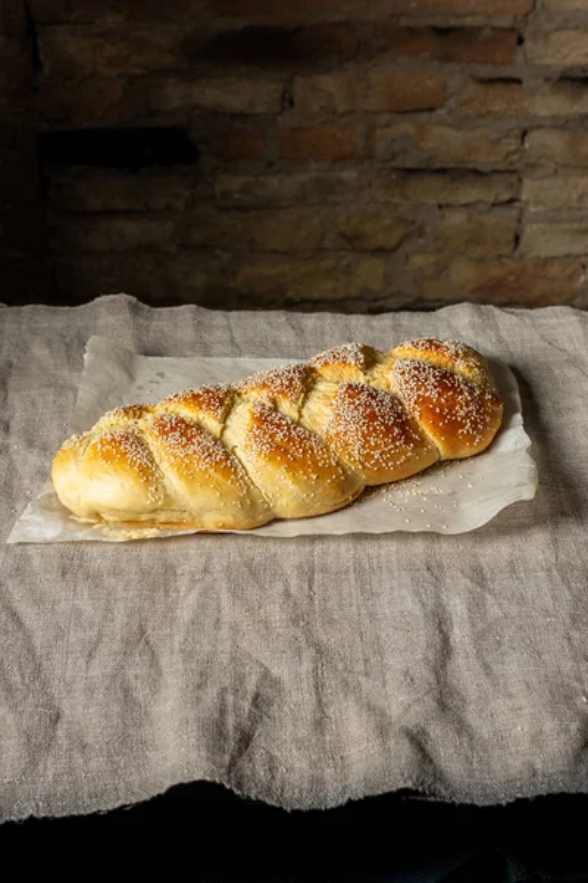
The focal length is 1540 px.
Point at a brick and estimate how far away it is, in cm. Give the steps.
Location: (499, 280)
Edges: (415, 277), (582, 283)
Size in pixels = √((582 - 415)² + (283 - 277)²) = 167 px
Actual size ≈ 22.4 cm
Distance from the camera = focal length × actual size / size in pixels = 1540 × 22.4 / 167 = 206.6 cm
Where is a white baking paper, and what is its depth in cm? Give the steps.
Location: (369, 514)
Edges: (69, 430), (532, 487)
Size in pixels = √((532 - 69)² + (487 - 430)²) = 466 px
Actual size ≈ 38.9 cm
Distance from the camera = focal length × actual size / size in pixels = 1540 × 38.9 / 466 = 128.6 cm
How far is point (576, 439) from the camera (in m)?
1.36
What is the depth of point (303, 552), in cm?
123.3
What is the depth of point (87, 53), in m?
1.89
